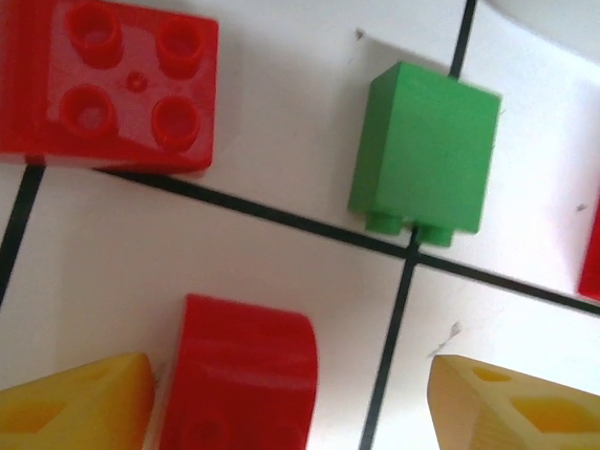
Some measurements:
Q: Who's closer to the camera, the red curved brick located at column 234, row 388 or the green brick located at column 428, row 153?
A: The red curved brick
Q: Who's closer to the camera, the surface at column 318, row 106 or the surface at column 528, row 240?
A: The surface at column 318, row 106
Q: Who's closer to the camera, the surface at column 520, row 284 or the red four-stud brick located at column 104, row 80?
A: The red four-stud brick located at column 104, row 80
Q: Who's closer to the camera, the surface at column 243, row 194 or the surface at column 59, row 388?
A: The surface at column 59, row 388
